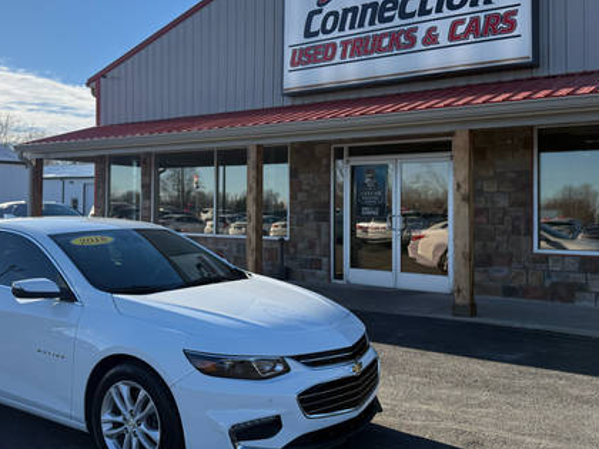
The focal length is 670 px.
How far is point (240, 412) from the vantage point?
11.9 feet

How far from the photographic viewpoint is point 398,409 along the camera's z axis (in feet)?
17.8

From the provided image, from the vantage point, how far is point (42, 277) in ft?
14.8

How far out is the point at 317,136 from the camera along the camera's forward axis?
10.4m

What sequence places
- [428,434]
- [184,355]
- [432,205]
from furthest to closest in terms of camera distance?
[432,205], [428,434], [184,355]

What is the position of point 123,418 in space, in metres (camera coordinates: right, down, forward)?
(-1.05, 1.15, 3.95)

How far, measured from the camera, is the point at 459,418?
524 centimetres

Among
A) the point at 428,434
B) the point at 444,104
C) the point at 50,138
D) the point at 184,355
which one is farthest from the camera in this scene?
the point at 50,138

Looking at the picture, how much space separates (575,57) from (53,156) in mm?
10364

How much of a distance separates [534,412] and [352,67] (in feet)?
26.2

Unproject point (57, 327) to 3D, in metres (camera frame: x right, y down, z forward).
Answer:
(-1.55, 0.66, 4.19)

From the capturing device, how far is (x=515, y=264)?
10653 millimetres

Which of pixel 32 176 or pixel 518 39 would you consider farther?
pixel 32 176

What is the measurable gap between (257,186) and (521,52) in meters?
4.61

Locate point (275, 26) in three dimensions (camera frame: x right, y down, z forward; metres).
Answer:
(-0.48, -4.05, 13.39)

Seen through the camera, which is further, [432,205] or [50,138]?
[50,138]

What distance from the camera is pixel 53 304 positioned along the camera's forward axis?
4280 millimetres

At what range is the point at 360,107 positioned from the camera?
10.7 metres

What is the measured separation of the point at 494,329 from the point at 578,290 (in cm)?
233

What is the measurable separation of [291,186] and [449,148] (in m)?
3.22

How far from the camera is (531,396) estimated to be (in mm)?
5825

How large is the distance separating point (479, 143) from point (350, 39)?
3.10m

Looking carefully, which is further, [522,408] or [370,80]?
[370,80]
